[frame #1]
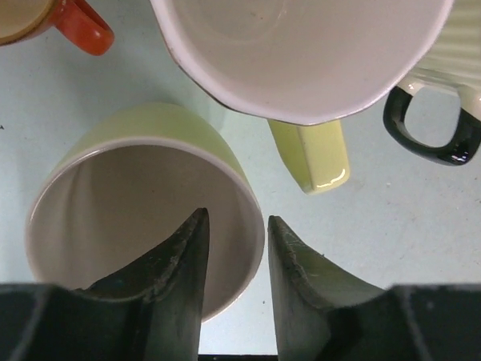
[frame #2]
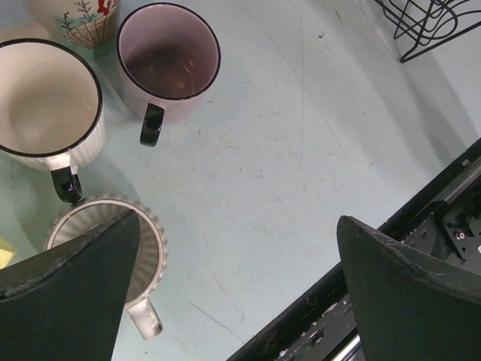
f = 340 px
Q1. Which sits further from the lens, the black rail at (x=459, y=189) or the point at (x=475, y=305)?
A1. I think the black rail at (x=459, y=189).

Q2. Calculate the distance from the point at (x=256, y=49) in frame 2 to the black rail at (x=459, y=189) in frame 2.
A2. 35.2 cm

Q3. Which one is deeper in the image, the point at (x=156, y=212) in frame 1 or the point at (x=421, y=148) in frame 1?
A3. Probably the point at (x=156, y=212) in frame 1.

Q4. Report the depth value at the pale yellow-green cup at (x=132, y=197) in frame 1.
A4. It's roughly 19.6 cm from the lens.

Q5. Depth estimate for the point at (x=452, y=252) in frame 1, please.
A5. Looks like 28.9 cm.

